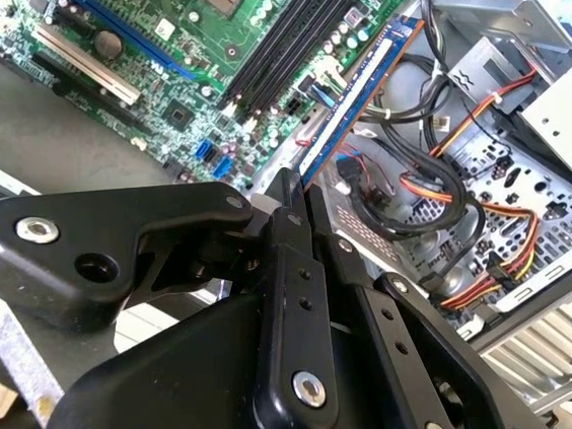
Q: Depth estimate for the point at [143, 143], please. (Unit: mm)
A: About 354 mm.
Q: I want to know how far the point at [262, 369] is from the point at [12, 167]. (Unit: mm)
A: Just about 224 mm.
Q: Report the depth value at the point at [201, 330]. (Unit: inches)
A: 3 in, roughly.
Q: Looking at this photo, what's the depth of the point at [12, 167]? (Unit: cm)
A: Around 22 cm.
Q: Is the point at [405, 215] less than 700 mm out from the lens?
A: Yes
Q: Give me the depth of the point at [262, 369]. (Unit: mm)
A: The point at [262, 369] sits about 68 mm away.
